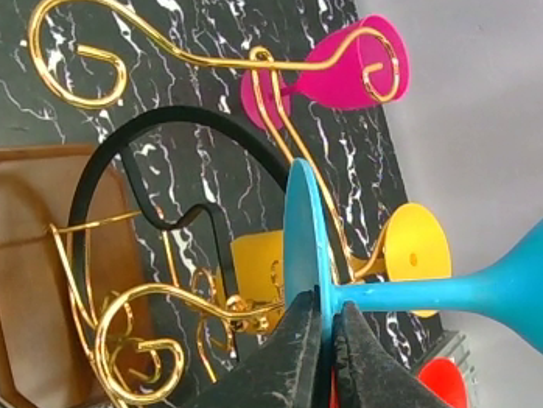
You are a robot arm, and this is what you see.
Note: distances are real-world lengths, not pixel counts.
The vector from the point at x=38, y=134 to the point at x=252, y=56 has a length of 10.5 inches.
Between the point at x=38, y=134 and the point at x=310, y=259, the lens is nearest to the point at x=310, y=259.
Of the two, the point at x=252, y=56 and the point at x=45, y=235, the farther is the point at x=252, y=56.
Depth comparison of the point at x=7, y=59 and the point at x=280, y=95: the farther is the point at x=280, y=95.
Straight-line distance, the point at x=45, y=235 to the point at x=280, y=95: 12.3 inches.
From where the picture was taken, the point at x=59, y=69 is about 20.9 inches away.
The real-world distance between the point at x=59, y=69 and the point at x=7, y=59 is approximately 1.7 inches.
